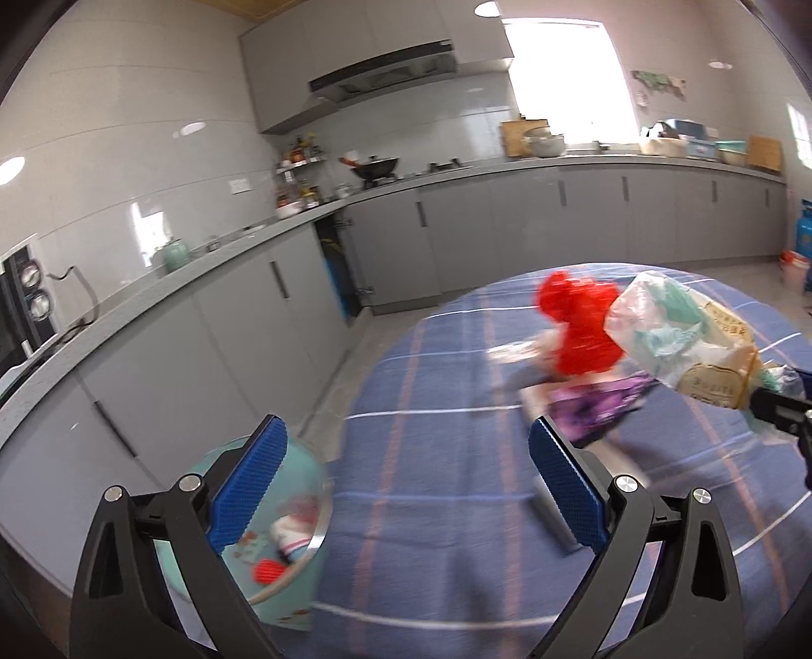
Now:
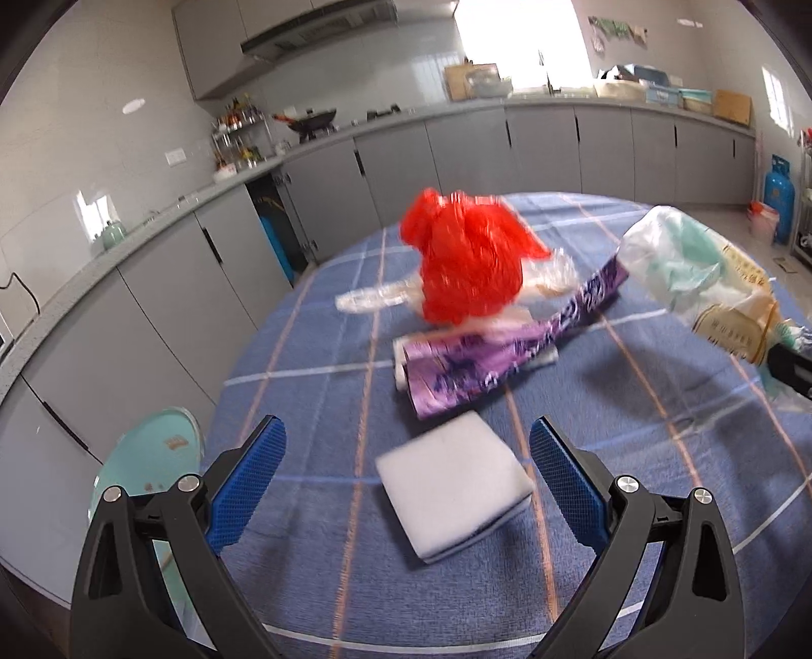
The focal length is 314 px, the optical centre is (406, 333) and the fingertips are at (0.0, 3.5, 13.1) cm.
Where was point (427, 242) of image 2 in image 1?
[568, 314]
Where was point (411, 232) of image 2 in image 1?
[545, 304]
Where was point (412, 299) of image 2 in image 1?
[537, 356]
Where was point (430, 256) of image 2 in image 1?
[575, 326]
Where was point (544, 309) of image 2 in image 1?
[630, 367]
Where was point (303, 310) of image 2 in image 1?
[423, 358]
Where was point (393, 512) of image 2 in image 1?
[551, 517]
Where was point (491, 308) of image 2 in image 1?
[605, 365]
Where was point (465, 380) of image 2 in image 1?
[586, 419]
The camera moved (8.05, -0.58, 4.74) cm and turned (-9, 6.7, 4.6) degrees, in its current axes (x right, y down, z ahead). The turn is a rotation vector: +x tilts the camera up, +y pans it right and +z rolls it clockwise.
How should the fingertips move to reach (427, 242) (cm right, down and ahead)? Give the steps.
Same point in image 1: (568, 314)
Lens distortion: too large to triangulate
Depth ≈ 16.8 cm
Right of the camera ≈ 1.2 cm
Down from the camera ≈ -5.0 cm
Offset = (right, down, depth) - fingertips = (1.2, -5.0, 16.8) - (0.0, 3.5, 13.1) = (1.2, -8.5, 3.7) cm
Between the fingers? no
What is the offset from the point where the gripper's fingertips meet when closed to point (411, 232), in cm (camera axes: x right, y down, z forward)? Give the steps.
Same point in image 1: (545, 304)
Lens distortion: too large to triangulate
Depth ≈ 17.4 cm
Right of the camera ≈ 0.3 cm
Down from the camera ≈ -5.8 cm
Offset = (right, down, depth) - fingertips = (0.3, -5.8, 17.4) - (0.0, 3.5, 13.1) = (0.3, -9.3, 4.3) cm
Between the fingers? no
